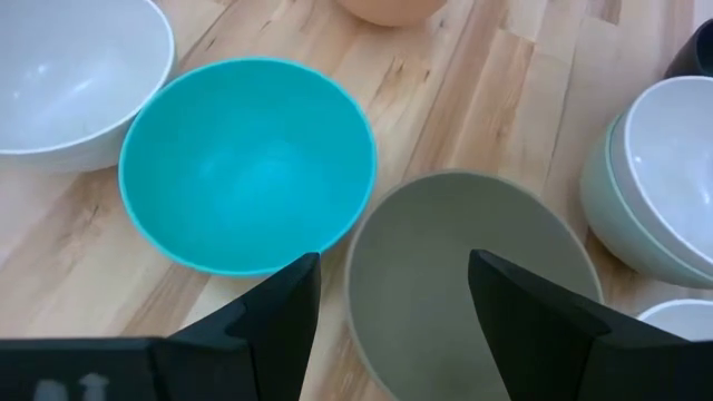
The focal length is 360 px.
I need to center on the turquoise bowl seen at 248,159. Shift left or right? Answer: left
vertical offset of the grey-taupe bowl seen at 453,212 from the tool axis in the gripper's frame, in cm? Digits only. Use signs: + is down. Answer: 3.5
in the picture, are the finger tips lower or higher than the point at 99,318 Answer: higher
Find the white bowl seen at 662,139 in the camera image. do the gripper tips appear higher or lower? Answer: lower
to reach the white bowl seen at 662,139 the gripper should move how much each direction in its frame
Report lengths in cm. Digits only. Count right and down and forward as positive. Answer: 23.7, -0.5, 19.8
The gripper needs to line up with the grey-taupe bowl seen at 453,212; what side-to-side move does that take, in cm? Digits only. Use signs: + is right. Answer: 5.5
